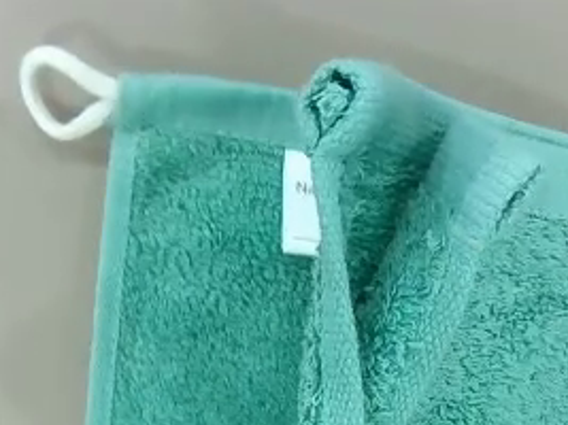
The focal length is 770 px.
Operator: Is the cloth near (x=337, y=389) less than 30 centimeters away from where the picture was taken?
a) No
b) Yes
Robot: b
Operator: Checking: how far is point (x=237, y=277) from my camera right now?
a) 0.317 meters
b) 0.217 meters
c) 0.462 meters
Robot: b
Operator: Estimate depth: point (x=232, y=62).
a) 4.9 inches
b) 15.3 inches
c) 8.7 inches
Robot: c
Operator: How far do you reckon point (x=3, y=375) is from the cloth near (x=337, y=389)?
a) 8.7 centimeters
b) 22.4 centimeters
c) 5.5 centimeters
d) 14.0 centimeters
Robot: d
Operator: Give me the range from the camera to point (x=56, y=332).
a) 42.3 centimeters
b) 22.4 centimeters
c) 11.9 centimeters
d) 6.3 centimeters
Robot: b
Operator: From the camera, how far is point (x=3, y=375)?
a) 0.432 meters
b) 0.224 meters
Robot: b
